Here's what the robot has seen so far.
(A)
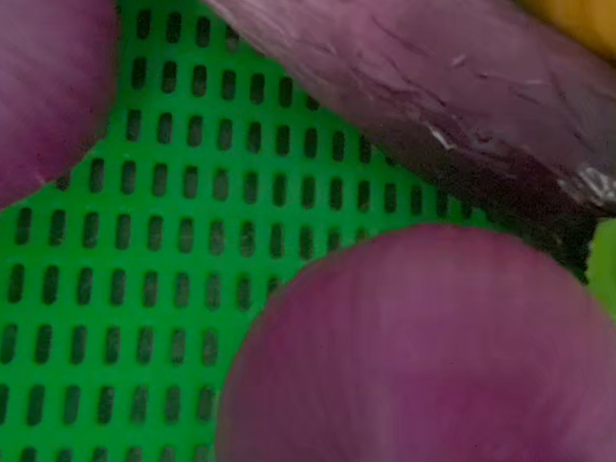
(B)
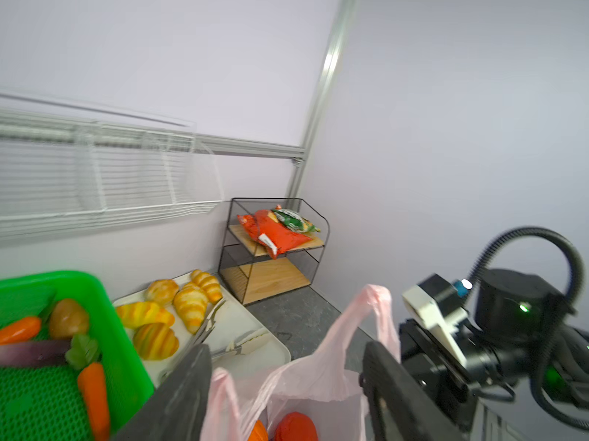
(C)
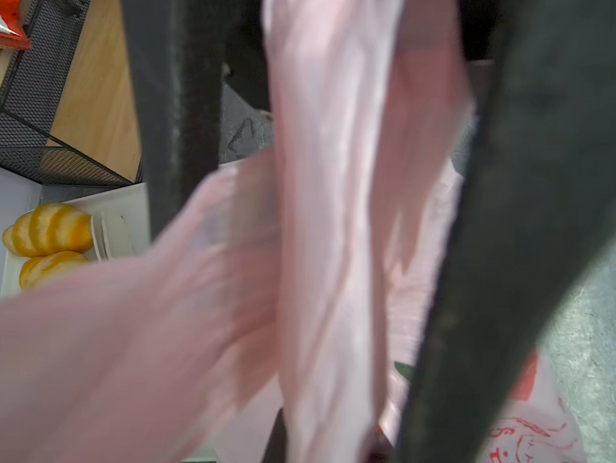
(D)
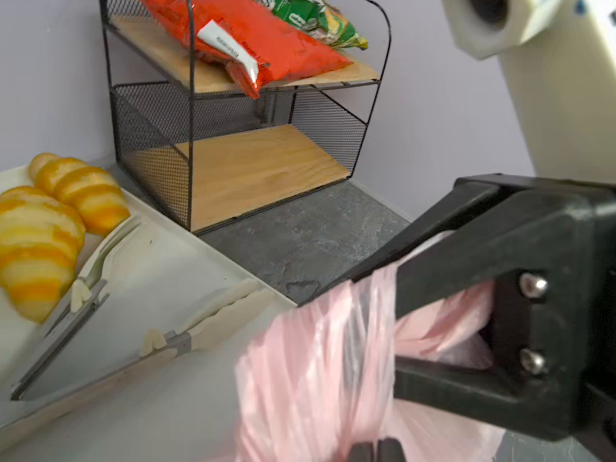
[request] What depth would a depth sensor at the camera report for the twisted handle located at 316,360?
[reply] 93 mm.
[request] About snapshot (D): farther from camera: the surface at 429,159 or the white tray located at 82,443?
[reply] The surface at 429,159.
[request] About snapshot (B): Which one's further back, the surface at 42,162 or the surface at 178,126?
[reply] The surface at 178,126.
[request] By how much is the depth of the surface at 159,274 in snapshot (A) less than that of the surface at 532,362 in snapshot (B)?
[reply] 138 mm.
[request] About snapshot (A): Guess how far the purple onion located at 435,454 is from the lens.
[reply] 79 mm.
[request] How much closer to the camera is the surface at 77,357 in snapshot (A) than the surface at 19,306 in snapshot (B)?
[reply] 302 mm.
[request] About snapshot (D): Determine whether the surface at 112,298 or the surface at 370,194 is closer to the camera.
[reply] The surface at 112,298.
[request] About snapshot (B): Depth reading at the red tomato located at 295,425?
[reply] 433 mm.
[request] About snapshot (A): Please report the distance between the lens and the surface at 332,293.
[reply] 89 mm.
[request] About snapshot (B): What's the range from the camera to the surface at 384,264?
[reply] 791 mm.
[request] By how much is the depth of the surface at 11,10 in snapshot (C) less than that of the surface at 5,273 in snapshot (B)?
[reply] 194 mm.
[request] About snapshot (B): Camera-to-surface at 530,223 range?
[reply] 588 mm.
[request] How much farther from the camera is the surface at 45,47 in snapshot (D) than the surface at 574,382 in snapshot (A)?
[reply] 380 mm.
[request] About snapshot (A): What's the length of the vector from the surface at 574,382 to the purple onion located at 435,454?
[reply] 22 mm.
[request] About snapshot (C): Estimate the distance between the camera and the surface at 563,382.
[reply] 267 mm.
